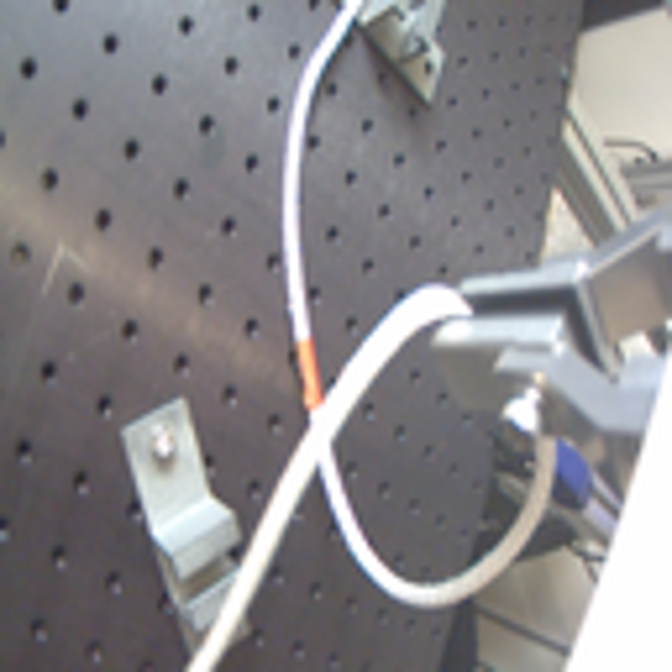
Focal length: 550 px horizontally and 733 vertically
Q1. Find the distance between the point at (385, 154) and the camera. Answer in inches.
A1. 11.1

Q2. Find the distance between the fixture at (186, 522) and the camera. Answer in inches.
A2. 8.2

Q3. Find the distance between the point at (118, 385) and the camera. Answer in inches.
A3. 8.0

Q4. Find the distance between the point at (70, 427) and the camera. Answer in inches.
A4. 7.6

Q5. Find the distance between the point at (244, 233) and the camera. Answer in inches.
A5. 9.2

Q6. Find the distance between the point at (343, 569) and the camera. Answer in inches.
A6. 10.6

